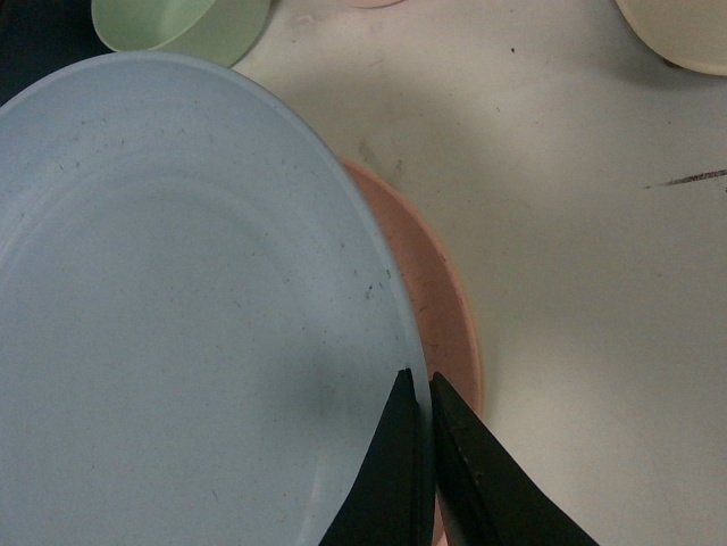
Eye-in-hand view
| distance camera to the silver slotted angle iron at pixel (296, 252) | Not found |
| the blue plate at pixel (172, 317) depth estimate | 5.7 in |
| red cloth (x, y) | Not visible |
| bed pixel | Bed not found |
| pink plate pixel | (437, 297) |
